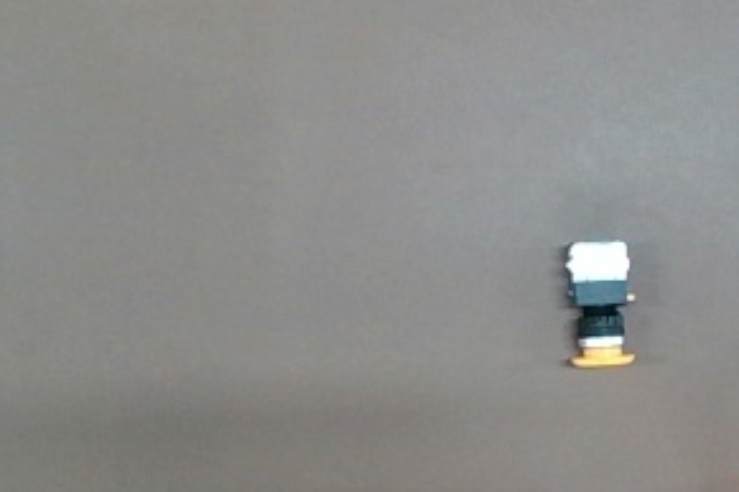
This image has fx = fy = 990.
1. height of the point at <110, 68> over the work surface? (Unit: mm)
0
